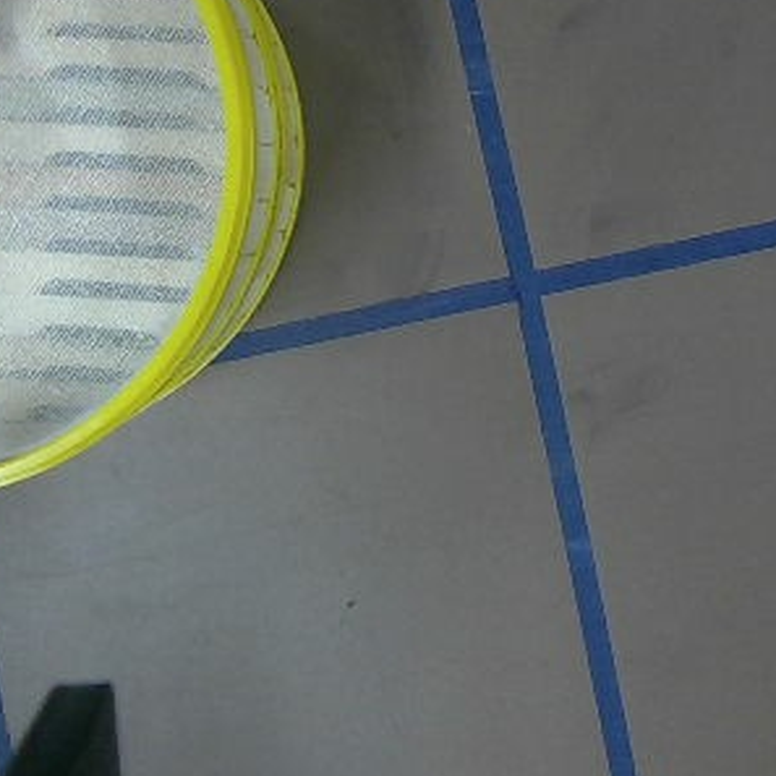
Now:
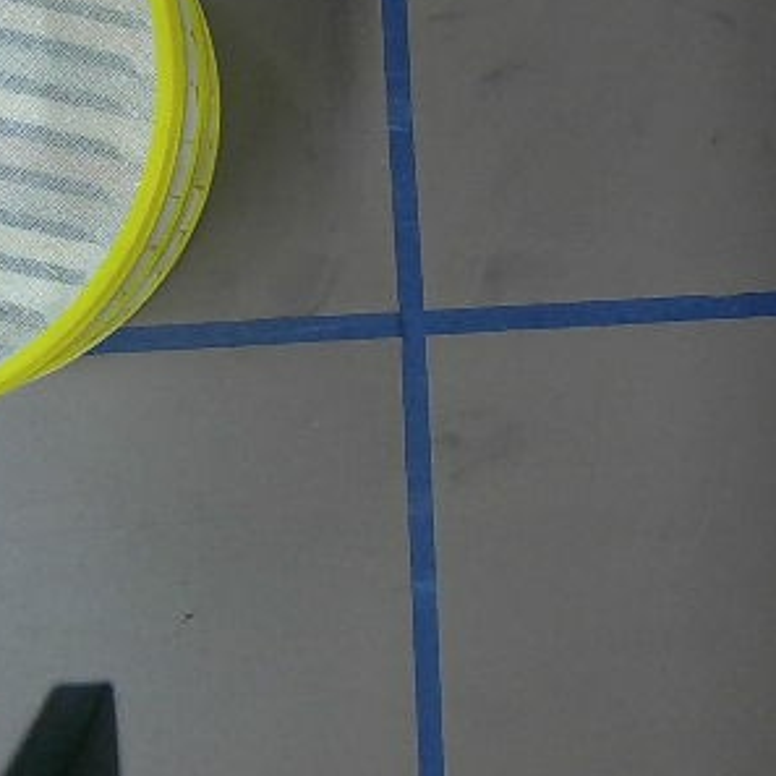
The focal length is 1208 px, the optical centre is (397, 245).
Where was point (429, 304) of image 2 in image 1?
[540, 263]
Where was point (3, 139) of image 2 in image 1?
[91, 172]
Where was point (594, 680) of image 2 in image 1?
[768, 619]
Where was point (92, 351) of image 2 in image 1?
[215, 362]
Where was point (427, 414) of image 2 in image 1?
[554, 374]
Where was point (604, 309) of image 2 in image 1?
[720, 241]
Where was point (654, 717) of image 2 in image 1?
out of view
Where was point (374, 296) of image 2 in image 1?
[483, 264]
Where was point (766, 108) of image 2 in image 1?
out of view
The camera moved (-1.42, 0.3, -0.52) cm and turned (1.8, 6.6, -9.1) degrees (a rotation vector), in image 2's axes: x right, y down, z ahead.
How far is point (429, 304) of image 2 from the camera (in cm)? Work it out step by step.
Match in image 1: (540, 263)
Lens distortion: small
With the camera's turn undone = (540, 263) rotated by (-1.8, -6.6, 9.1) degrees = (393, 312)
Disparity in x = 393 - 429 = -36 px
Pixels from centre = 393 - 397 = -4 px
Depth = (focal length × move right - pixels from centre × move ahead) / disparity = (1208 × (-1.42) - (-4) × (-0.52)) / (-36) = (-1715.36 - 2.08) / (-36) = -1717.44 / (-36) = 47.7 cm
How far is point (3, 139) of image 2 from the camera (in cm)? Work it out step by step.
Match in image 1: (91, 172)
Lens distortion: small
With the camera's turn undone = (91, 172) rotated by (-1.8, -6.6, 9.1) degrees = (-48, 148)
Disparity in x = -48 - 3 = -51 px
Pixels from centre = -48 - 397 = -445 px
Depth = (focal length × move right - pixels from centre × move ahead) / disparity = (1208 × (-1.42) - (-445) × (-0.52)) / (-51) = (-1715.36 - 231.4) / (-51) = -1946.76 / (-51) = 38.2 cm
